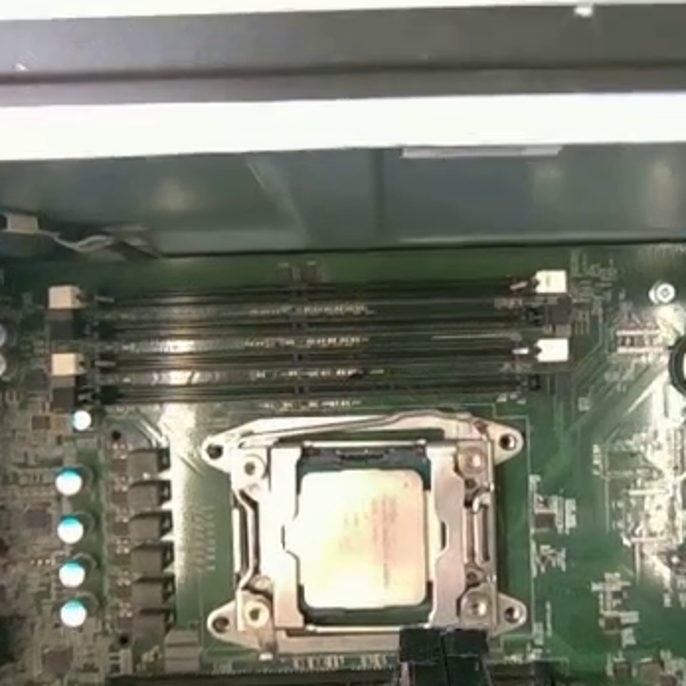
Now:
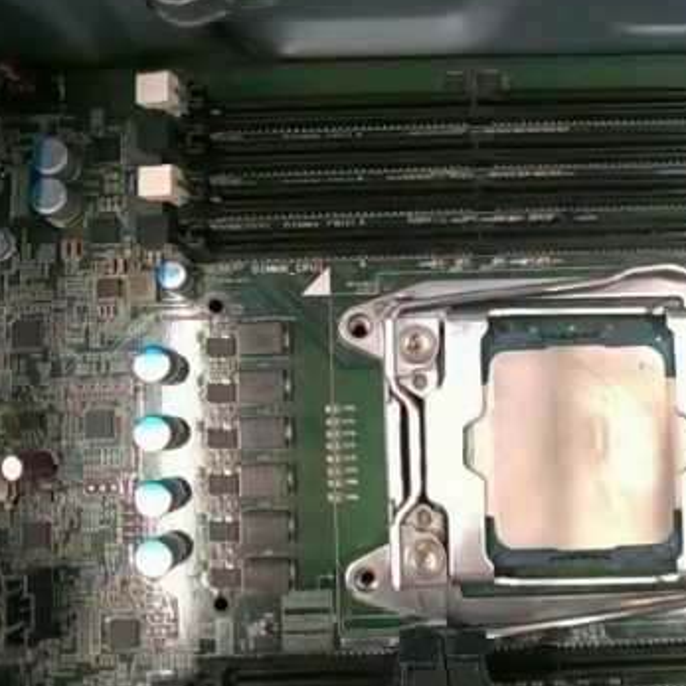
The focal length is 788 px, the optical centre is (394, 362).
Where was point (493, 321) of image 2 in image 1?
[305, 449]
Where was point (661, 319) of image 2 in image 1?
[423, 449]
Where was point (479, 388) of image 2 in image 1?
[294, 497]
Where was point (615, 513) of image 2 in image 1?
[387, 583]
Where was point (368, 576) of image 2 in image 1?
[224, 621]
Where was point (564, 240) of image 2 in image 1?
[361, 387]
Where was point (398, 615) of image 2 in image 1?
[244, 648]
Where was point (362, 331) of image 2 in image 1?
[216, 454]
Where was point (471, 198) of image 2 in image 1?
[293, 360]
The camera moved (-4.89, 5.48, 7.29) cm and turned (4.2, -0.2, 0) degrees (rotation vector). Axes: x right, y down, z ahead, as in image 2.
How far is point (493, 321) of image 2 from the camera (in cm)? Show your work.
Match in image 1: (305, 449)
Lens distortion: small
With the camera's turn undone = (305, 449) rotated by (-4.2, 0.2, 0) degrees = (307, 508)
Parallax in y = 508 - 321 = 187 px
Pixels from centre = 508 - 362 = 146 px
Depth = (focal length * move down - pixels from centre * move ahead) / parallax = (788 * 5.48 - 146 * 7.29) / 187 = (4318.24 - 1064.34) / 187 = 3253.9 / 187 = 17.4 cm
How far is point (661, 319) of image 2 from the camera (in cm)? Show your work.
Match in image 1: (423, 449)
Lens distortion: small
With the camera's turn undone = (423, 449) rotated by (-4.2, 0.2, 0) degrees = (426, 508)
Parallax in x = 426 - 661 = -235 px
Pixels from centre = 426 - 394 = 32 px
Depth = (focal length * move right - pixels from centre * move ahead) / parallax = (788 * (-4.89) - 32 * 7.29) / (-235) = (-3853.32 - 233.28) / (-235) = -4086.6 / (-235) = 17.4 cm
